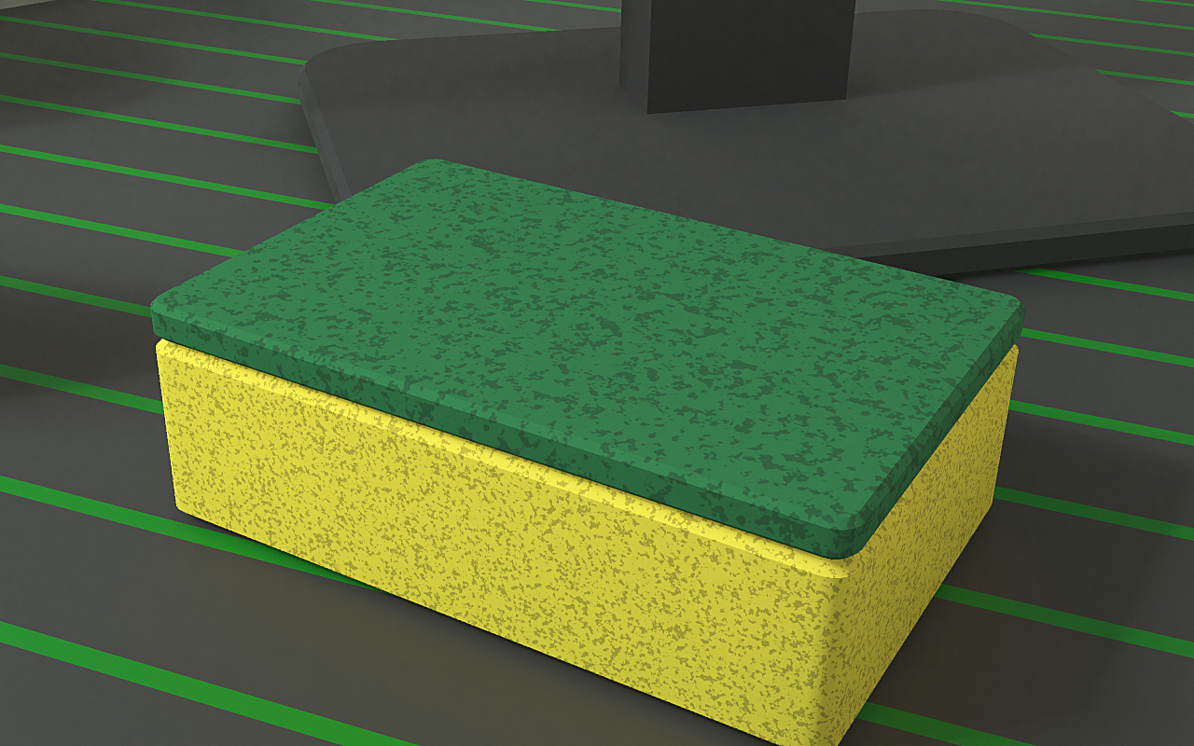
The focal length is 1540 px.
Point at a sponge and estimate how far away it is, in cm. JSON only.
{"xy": [600, 433], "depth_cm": 19.8}
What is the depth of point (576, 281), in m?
0.238
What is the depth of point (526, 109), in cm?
39.4
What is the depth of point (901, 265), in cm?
32.6
